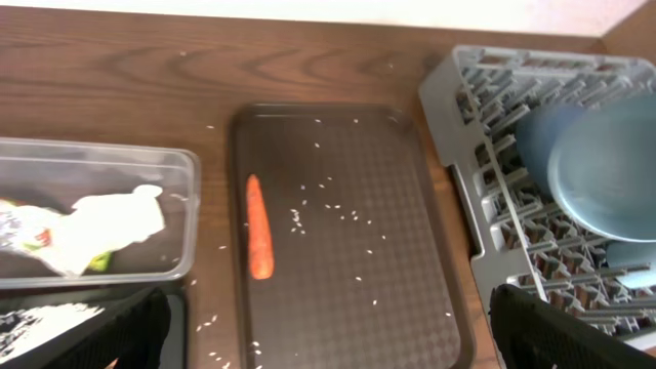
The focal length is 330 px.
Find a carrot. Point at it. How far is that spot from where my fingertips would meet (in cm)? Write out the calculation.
Where the fingertips would meet: at (326, 302), depth ≈ 9.5 cm
Carrot: at (260, 246), depth ≈ 39.7 cm
Forward = object depth - fingertip depth = 39.7 - 9.5 = 30.2 cm
Right of the fingertips ≈ -8.2 cm
Down from the fingertips ≈ 4.0 cm
Straight-line distance = sqrt(forward^2 + right^2 + down^2) = sqrt(30.2^2 + (-8.2)^2 + 4.0^2) = 31.5 cm
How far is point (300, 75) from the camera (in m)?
0.541
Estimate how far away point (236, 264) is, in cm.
40.6
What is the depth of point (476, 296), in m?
0.479
